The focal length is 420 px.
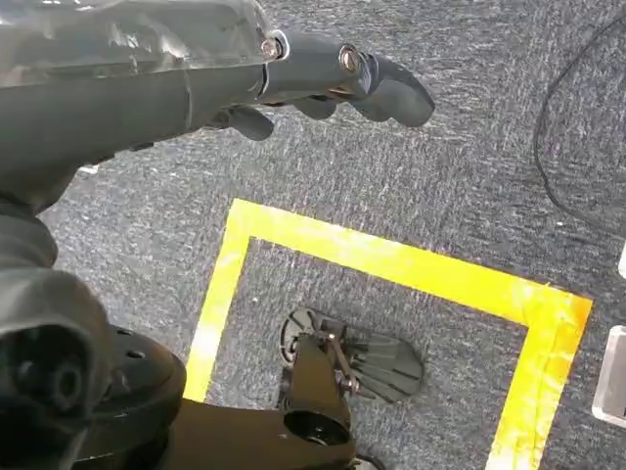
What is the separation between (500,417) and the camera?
55.3 cm

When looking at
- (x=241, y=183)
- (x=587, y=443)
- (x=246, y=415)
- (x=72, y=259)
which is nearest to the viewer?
(x=246, y=415)

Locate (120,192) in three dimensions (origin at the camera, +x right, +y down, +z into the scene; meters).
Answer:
(-0.438, -0.097, 0.966)

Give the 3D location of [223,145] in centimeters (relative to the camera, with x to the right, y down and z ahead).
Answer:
(-17.7, -17.7, 83.6)

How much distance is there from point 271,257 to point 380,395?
11.73 inches

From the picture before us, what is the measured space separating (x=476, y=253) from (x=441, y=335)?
5.07 inches

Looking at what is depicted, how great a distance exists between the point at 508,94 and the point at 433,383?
42.9cm

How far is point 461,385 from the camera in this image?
580 mm

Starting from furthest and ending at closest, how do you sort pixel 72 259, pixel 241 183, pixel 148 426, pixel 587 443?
1. pixel 72 259
2. pixel 241 183
3. pixel 587 443
4. pixel 148 426

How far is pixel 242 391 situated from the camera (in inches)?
30.07

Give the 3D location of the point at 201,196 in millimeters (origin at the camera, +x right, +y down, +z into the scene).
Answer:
(-225, -78, 851)

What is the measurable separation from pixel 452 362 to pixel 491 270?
0.466ft

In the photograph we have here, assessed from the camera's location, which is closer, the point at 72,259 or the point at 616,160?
the point at 616,160

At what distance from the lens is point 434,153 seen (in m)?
0.633

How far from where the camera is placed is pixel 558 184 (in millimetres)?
550

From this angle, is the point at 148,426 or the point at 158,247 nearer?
the point at 148,426

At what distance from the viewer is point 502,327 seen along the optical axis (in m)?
0.564

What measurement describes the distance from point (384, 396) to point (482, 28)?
56.8 centimetres

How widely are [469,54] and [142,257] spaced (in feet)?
2.443

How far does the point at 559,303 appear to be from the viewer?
533mm

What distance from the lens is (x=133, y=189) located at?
0.948m

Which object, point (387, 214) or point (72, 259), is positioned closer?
point (387, 214)

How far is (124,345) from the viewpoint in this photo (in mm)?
215
